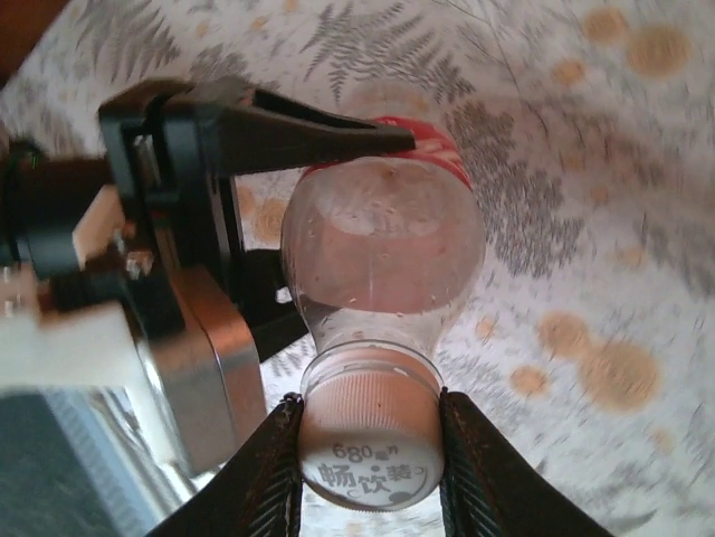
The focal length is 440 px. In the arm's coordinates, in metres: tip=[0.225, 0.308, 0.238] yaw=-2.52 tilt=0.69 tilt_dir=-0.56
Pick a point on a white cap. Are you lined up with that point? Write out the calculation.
White cap: pixel (366, 425)
Going straight down, the gripper lands at: (368, 418)
Offset right in the image ~ 0.004 m
Offset up in the image ~ 0.001 m
Image right, in the arm's axes = (cos(yaw), sin(yaw)) = (cos(-2.52), sin(-2.52)) = (-0.813, -0.582)
Image up, in the arm's axes = (-sin(yaw), cos(yaw)) = (0.582, -0.813)
Move = offset right * image right + offset up * image up = 0.004 * (-0.813, -0.582) + 0.001 * (0.582, -0.813) = (-0.003, -0.003) m
Goal = tip + move = (0.225, 0.308) + (-0.003, -0.003) = (0.222, 0.305) m
Length of the move = sqrt((-0.003)**2 + (-0.003)**2) = 0.004 m
Lined up (within 0.02 m)? 0.004 < 0.02, so yes
